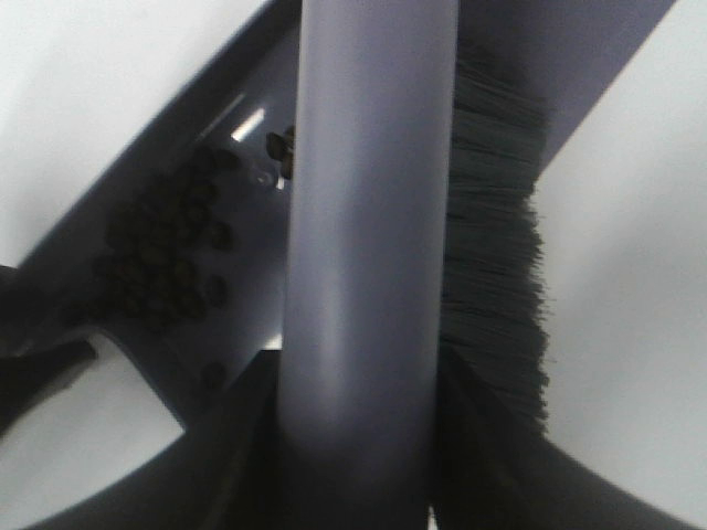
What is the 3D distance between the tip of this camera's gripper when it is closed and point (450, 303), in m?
0.063

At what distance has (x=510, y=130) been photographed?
0.587ft

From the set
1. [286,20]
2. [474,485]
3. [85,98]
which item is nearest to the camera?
[474,485]

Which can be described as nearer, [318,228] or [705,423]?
[318,228]

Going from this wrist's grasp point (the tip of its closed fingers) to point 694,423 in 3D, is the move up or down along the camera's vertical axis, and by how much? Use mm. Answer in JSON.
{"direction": "down", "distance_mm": 22}

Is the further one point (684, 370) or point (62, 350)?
point (62, 350)

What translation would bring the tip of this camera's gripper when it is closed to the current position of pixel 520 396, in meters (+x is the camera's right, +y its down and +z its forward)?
(0.053, 0.017, 0.055)

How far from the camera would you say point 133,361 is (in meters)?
0.209

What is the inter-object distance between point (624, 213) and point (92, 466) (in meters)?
0.218

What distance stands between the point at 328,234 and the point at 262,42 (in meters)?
0.132

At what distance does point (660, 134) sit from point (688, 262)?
0.132 feet

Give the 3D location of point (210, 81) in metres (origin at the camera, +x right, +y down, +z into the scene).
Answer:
(-0.052, -0.060, 0.203)

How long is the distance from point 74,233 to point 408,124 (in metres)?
0.175

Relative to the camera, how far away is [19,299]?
0.727ft

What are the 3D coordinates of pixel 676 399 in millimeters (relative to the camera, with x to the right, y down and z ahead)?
(97, 46, 168)

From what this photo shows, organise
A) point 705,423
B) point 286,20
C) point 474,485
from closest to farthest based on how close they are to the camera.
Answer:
1. point 474,485
2. point 705,423
3. point 286,20

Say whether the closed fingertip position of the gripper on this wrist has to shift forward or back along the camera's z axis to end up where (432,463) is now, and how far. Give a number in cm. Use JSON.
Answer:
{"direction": "back", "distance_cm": 2.2}

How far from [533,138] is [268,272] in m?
0.102

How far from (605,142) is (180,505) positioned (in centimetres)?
16.1

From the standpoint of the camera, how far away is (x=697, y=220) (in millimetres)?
169

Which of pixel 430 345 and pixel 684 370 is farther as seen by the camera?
pixel 684 370

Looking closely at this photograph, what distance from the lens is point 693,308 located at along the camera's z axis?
0.552 ft

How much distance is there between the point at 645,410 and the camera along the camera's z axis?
0.170 meters

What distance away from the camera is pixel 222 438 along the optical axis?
81 millimetres

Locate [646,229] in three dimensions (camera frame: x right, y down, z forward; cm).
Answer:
(9.0, -0.5, 17.2)

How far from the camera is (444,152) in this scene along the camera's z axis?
4.02 inches

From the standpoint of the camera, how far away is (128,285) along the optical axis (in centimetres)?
21.5
